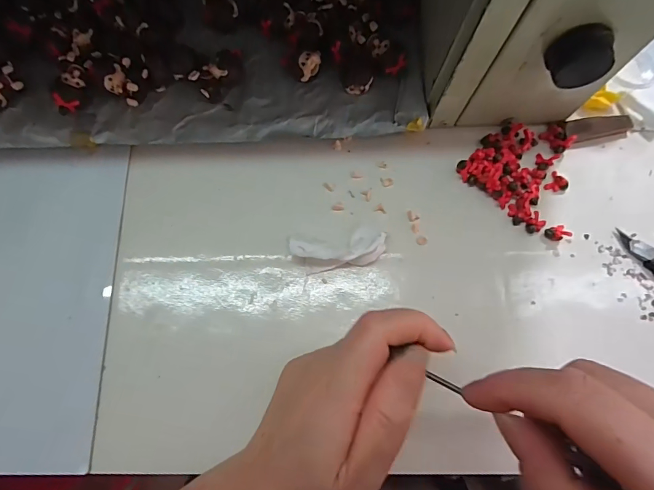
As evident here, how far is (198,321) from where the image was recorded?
10.29 inches

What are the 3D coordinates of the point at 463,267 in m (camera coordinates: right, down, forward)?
(0.093, 0.015, 0.282)

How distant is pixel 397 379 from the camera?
177 millimetres

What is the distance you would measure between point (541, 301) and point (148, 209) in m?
0.278

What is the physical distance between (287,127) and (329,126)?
3.1 centimetres

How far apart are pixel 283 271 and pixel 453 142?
0.532 feet

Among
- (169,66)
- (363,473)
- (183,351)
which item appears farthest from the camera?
(169,66)

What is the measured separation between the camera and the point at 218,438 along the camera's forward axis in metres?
0.240

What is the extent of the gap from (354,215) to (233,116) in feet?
0.382

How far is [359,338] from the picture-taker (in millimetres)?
186

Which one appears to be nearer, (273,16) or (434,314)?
(434,314)

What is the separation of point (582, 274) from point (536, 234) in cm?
3.9

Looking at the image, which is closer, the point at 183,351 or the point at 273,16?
the point at 183,351

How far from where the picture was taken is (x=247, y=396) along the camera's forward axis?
25.0 cm

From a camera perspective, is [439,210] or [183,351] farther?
[439,210]

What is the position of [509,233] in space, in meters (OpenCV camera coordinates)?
(0.126, -0.008, 0.290)

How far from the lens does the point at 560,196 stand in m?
0.300

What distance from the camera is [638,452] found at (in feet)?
0.424

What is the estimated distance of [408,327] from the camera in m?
0.187

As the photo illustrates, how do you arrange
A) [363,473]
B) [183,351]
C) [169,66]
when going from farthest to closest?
[169,66]
[183,351]
[363,473]

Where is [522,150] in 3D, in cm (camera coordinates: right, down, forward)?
(14.0, -6.8, 30.1)

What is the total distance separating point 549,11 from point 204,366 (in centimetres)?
28.2

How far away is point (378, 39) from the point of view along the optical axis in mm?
295
